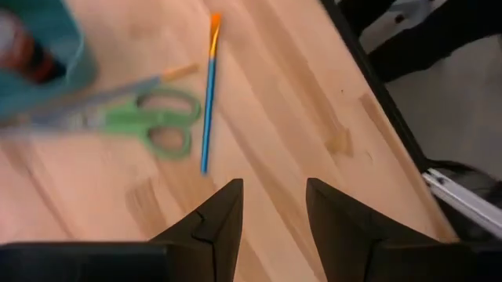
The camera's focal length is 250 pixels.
Input: With the camera's rightward direction counted as positive, is the sideways correction the gripper needs to line up with the blue-handled brush at (x=209, y=99) negative or positive?
A. positive
B. negative
Output: B.
Input: To centre the green scissors at (x=157, y=128) in a zoomed-in view, which direction should the view window pan, left or right?
A. right
B. left
Output: B.
